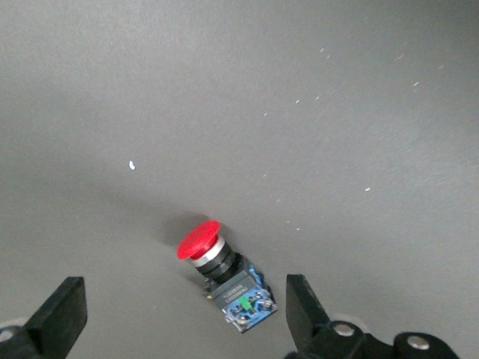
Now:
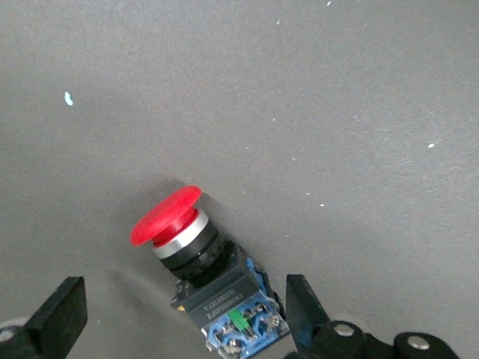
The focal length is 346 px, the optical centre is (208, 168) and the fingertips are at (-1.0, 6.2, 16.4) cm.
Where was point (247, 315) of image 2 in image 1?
[250, 300]
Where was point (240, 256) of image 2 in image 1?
[245, 264]
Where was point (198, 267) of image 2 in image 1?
[219, 271]
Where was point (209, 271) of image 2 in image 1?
[226, 274]
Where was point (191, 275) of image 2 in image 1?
[215, 276]
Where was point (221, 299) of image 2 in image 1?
[234, 290]
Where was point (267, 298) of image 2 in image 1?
[262, 289]
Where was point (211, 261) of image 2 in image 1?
[227, 268]
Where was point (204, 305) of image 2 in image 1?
[224, 294]
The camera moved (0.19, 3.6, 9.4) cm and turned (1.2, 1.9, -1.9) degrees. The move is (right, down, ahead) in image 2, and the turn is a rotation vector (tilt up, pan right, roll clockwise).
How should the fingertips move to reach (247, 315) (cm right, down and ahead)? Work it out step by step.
In image 1: (250, 300)
Lens distortion: small, but the parallax is too slight for a reliable depth
Depth: about 15.0 cm
Right of the camera = (x - centre x) * depth / focal length = (247 - 208) * 15.0 / 346 = 1.7 cm
Down from the camera = (y - centre y) * depth / focal length = (315 - 168) * 15.0 / 346 = 6.4 cm
From the fingertips = (right, down, depth) - fingertips = (1.7, 6.4, 15.0) - (-1.0, 6.2, 16.4) = (2.7, 0.2, -1.4) cm
Would the fingertips close on that exact spot? maybe
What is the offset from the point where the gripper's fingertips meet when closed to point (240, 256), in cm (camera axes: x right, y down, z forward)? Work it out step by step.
In image 1: (245, 264)
Lens distortion: small
Corrected for the turn = (245, 264) rotated by (-1.2, -1.9, 1.9) degrees = (230, 273)
Disparity in y = 273 - 256 = 17 px
Pixels from centre = 273 - 168 = 105 px
Depth = (focal length * move down - pixels from centre * move ahead) / disparity = (346 * 3.6 - 105 * 9.4) / 17 = (1245.6 - 987) / 17 = 258.6 / 17 = 15.2 cm
Right of the camera = (x - centre x) * depth / focal length = (240 - 208) * 15.2 / 346 = 1.4 cm
Down from the camera = (y - centre y) * depth / focal length = (256 - 168) * 15.2 / 346 = 3.9 cm
From the fingertips = (right, down, depth) - fingertips = (1.4, 3.9, 15.2) - (-1.0, 6.2, 16.4) = (2.4, -2.3, -1.2) cm
Would the fingertips close on that exact spot? no
